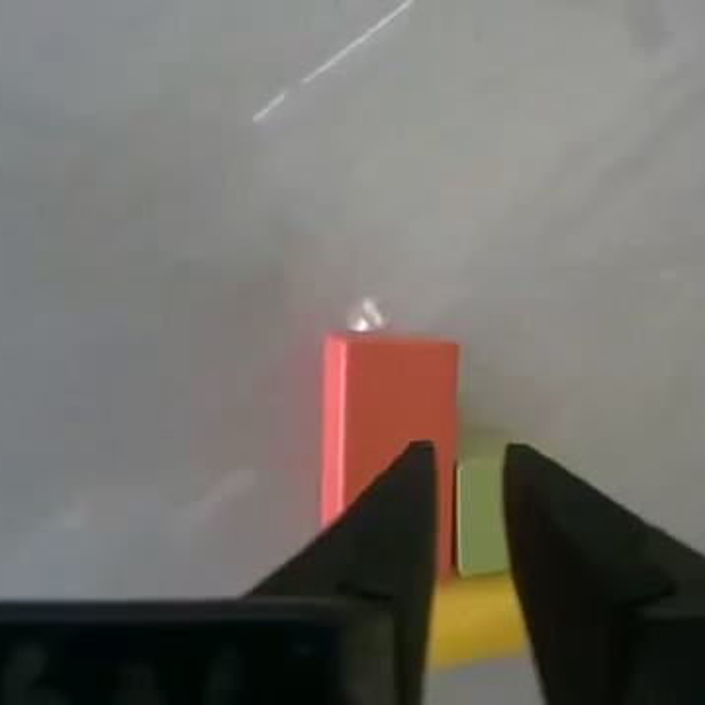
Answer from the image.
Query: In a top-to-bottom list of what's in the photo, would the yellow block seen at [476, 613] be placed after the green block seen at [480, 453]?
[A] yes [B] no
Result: [A] yes
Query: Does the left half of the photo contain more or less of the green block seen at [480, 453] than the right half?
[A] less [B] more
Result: [A] less
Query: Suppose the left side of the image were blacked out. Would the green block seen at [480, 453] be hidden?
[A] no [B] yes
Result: [A] no
